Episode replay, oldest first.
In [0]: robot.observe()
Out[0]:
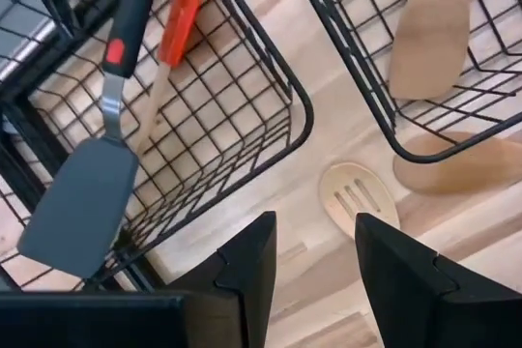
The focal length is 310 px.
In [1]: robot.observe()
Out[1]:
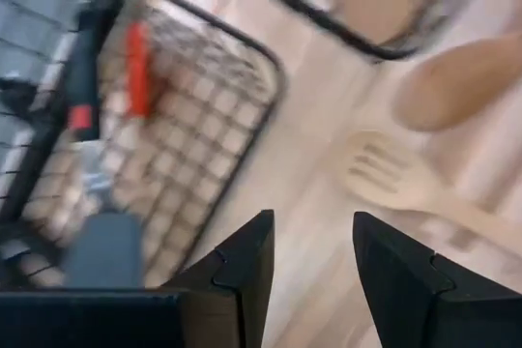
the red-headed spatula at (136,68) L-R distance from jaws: left 5.8 inches
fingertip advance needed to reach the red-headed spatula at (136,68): 8.0 inches
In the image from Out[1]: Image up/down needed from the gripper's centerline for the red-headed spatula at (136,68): up
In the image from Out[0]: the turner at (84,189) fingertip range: 10.4 inches
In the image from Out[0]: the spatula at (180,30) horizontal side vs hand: left
